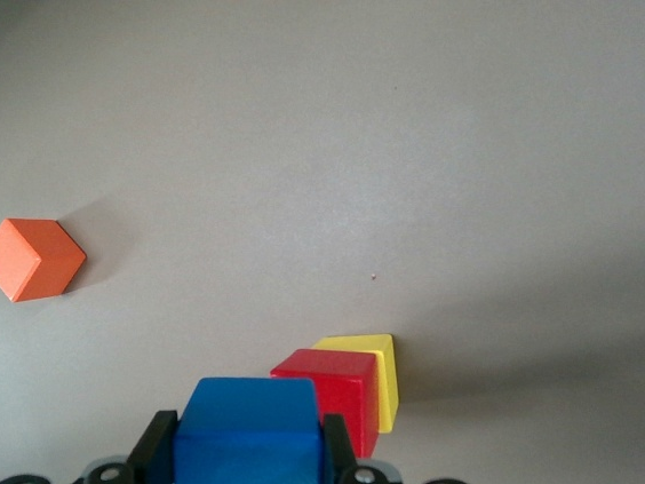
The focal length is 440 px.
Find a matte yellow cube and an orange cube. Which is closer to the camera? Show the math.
Matte yellow cube: pixel (379, 343), depth: about 28.0 cm
Orange cube: pixel (31, 258), depth: about 34.7 cm
Comparison: 28.0 < 34.7
Answer: matte yellow cube
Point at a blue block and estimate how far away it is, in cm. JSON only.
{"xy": [247, 441], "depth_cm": 15.2}
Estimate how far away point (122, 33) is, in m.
0.354
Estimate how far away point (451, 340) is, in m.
0.290
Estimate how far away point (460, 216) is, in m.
0.281
